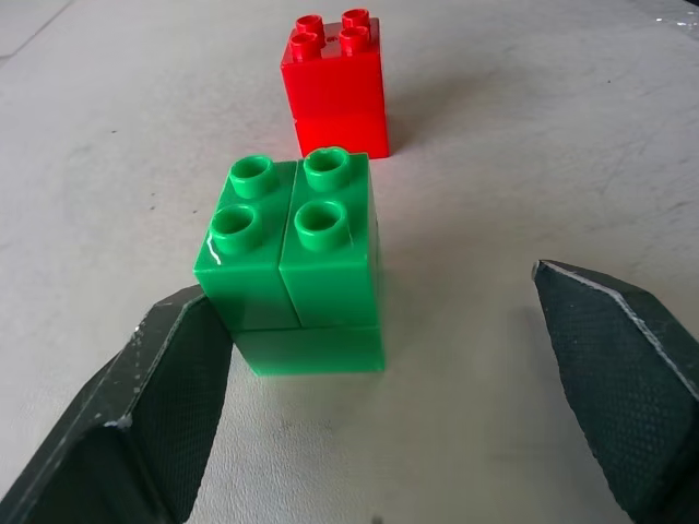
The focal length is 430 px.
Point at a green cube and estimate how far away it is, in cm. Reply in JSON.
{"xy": [300, 263], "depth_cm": 7.4}
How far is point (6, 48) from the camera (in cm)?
30.6
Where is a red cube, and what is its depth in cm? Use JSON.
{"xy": [336, 82], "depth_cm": 13.0}
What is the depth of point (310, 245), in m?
0.075
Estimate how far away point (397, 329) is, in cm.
10.4
